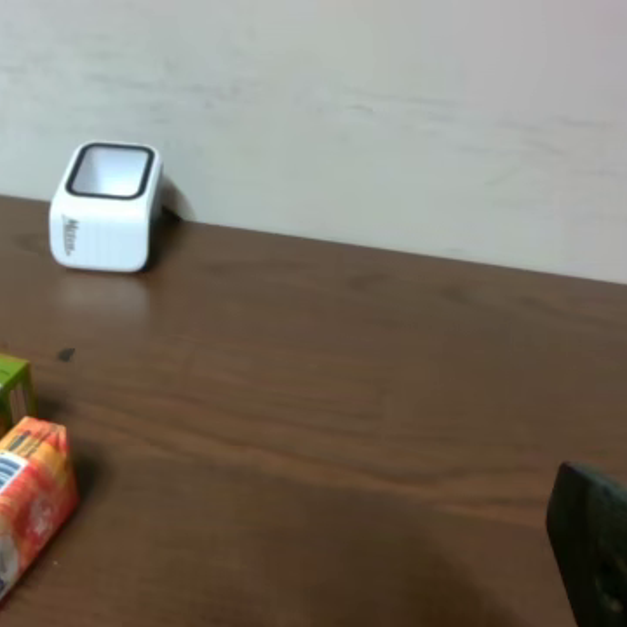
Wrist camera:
<question>Would the white scanner appear on the right or left if this photo were shown mirrored?</question>
<answer>Right</answer>
<question>Is the white scanner lost if only the right half of the frame is kept?</question>
<answer>Yes</answer>
